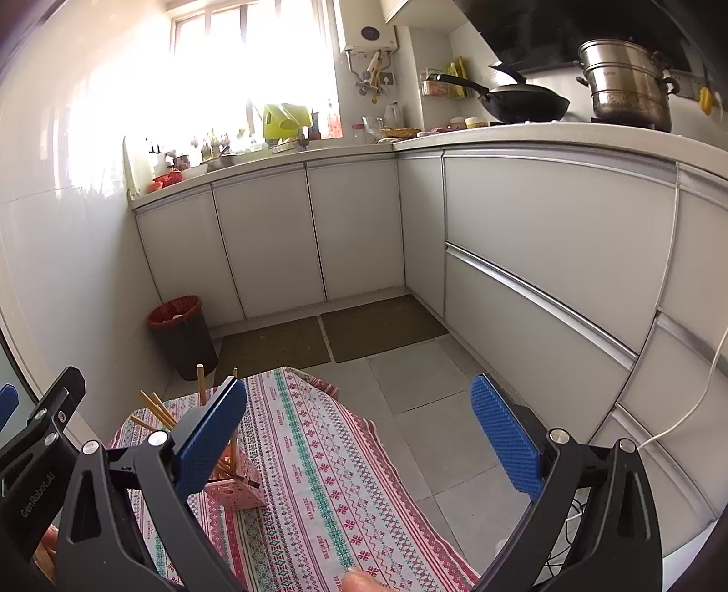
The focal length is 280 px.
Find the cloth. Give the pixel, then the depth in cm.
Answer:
(319, 478), 38.7 cm

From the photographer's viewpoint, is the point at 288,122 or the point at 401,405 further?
the point at 288,122

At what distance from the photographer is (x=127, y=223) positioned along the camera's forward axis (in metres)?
0.834

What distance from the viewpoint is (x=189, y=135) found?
126.3 centimetres

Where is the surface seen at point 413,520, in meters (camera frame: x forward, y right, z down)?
(0.306, 0.077, 0.313)

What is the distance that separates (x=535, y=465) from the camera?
0.191 feet

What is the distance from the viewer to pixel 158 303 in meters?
1.060

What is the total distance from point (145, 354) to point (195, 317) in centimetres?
27.9

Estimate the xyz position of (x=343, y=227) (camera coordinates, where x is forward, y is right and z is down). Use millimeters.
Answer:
(1191, -69, -324)

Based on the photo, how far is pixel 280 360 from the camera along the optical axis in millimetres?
1093

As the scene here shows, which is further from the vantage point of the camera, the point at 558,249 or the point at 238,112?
the point at 238,112

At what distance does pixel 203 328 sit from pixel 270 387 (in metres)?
0.613

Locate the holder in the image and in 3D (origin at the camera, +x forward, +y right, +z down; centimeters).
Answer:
(237, 492), at (30.4, -17.5, 27.2)

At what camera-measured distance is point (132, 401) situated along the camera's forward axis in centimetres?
68.6

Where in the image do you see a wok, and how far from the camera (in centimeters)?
(523,100), 56.6 centimeters

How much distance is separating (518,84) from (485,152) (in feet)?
1.115

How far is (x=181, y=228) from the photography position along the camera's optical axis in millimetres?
990

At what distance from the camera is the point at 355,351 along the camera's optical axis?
1.101 metres

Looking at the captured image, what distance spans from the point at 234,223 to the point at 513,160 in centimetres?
103.0
